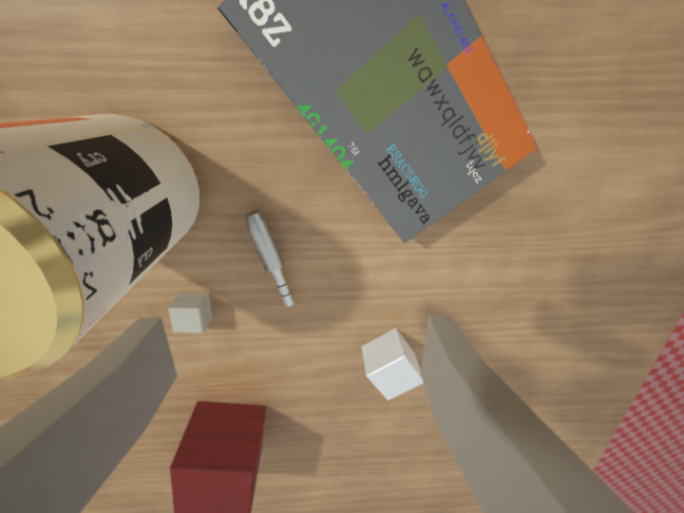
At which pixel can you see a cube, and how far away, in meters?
(391,365), 0.215 meters

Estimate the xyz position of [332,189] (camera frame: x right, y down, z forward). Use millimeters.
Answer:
(-6, -39, 191)

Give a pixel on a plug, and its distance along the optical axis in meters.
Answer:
(268, 252), 0.193 meters

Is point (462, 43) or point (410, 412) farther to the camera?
point (410, 412)

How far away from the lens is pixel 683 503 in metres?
1.601

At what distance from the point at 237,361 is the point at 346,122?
0.188 meters

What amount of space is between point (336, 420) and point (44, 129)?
26.9cm

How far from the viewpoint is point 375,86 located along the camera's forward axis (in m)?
0.148

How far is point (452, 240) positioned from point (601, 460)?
181.5 centimetres

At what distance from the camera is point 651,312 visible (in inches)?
9.67

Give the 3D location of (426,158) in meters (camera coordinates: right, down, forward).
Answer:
(0.042, -0.050, 0.164)

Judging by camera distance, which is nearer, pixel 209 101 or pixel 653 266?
pixel 209 101

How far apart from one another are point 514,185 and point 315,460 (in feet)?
0.940

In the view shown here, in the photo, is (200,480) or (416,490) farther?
(416,490)

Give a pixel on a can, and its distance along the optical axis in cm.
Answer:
(81,225), 9.6 cm

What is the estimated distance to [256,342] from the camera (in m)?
0.238

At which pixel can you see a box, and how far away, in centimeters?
(392, 96), 15.0 centimeters

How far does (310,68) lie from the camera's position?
0.144 m

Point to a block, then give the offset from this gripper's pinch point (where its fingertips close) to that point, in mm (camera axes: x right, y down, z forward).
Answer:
[190,313], offset (-82, 11, 115)

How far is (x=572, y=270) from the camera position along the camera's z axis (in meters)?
0.225

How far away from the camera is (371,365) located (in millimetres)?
223

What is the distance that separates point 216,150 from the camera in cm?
17.8
